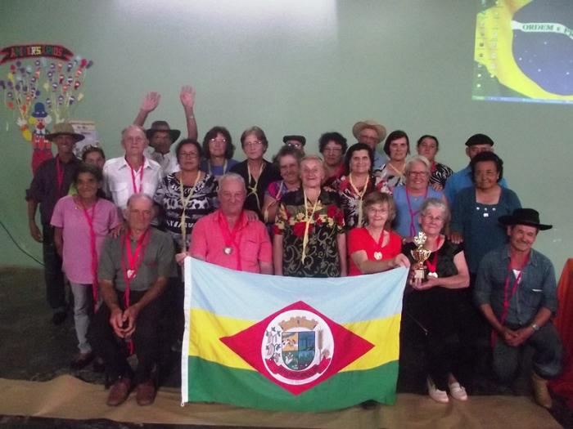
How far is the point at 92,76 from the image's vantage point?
4.86 metres

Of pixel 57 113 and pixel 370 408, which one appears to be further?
pixel 57 113

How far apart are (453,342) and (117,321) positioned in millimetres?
2014

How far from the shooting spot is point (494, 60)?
4.62 m

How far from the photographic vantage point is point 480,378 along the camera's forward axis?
2928 millimetres

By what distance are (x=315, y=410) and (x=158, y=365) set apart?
3.47 ft

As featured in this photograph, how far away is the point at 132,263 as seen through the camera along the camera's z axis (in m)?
2.74

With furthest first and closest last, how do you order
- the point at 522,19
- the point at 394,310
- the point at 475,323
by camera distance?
the point at 522,19
the point at 475,323
the point at 394,310

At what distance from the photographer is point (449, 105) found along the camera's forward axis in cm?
472

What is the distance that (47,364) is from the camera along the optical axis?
3.04 metres

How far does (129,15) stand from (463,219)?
402cm

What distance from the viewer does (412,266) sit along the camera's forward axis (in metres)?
2.70

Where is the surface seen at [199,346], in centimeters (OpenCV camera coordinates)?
(-48, 73, 241)

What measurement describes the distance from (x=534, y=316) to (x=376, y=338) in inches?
43.1

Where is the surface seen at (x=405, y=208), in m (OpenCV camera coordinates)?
(0.83, -0.04, 3.05)

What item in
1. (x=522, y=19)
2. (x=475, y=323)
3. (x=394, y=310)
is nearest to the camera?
(x=394, y=310)

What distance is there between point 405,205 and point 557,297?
3.54ft

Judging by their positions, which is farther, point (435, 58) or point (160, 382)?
point (435, 58)

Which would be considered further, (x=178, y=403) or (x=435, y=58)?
(x=435, y=58)

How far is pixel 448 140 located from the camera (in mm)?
4773

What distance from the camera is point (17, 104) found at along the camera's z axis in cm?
499

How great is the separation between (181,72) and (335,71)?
1.68 meters

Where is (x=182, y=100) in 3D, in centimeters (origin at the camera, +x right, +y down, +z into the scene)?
(-93, -103, 391)
